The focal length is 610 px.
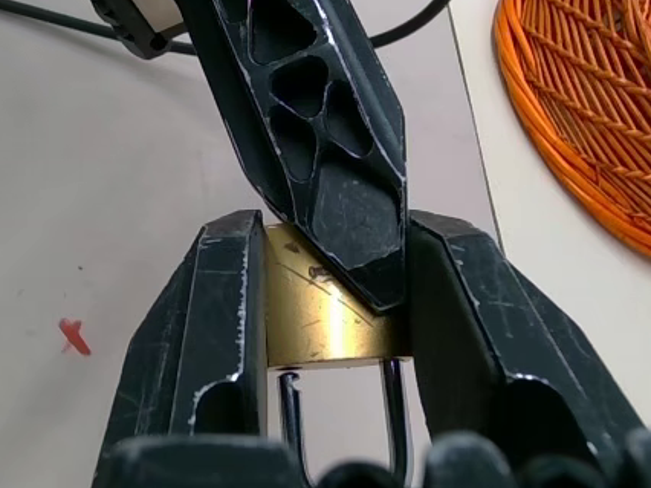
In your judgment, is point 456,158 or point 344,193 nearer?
point 344,193

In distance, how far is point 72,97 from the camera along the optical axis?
0.250 m

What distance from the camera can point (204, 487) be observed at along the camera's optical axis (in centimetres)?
5.4

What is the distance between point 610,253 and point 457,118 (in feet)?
0.409

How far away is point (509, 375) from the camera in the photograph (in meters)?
0.066

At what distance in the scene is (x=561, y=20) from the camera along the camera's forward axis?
1.304 ft

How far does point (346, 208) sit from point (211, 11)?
1.66 inches

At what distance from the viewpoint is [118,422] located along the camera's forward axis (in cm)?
6.3

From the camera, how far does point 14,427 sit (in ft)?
0.633

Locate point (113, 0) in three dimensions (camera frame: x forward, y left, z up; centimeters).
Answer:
(12.4, 4.6, 5.3)

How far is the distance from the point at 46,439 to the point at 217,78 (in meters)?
0.150

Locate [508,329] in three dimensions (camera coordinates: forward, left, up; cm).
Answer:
(7.0, -2.0, -0.9)

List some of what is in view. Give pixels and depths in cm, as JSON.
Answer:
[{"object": "brass padlock", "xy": [323, 314], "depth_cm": 9.4}]

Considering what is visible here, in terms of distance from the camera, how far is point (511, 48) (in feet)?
1.316

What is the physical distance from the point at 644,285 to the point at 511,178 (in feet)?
0.349

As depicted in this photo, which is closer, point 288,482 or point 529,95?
point 288,482

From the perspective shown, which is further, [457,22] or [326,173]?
[457,22]

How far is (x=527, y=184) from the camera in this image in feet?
1.224
